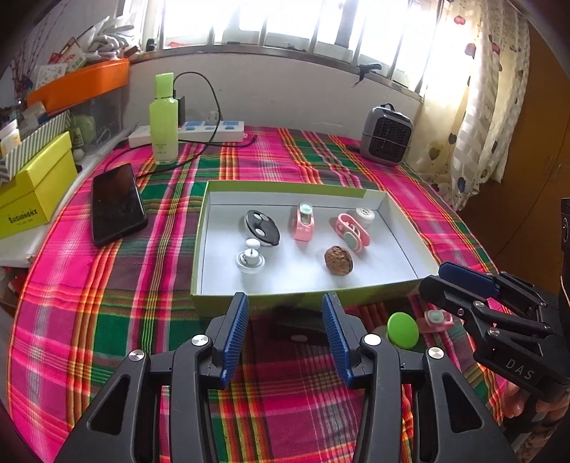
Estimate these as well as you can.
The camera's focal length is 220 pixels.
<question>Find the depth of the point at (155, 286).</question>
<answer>roughly 17.1 cm</answer>
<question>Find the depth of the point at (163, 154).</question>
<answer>roughly 29.8 cm</answer>
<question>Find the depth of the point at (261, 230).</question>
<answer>roughly 21.1 cm</answer>
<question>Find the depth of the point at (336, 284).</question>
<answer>roughly 20.5 cm</answer>
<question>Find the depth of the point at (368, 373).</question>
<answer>roughly 6.3 cm</answer>
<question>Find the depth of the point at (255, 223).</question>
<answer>roughly 21.2 cm</answer>
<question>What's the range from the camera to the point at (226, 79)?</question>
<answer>roughly 45.5 cm</answer>
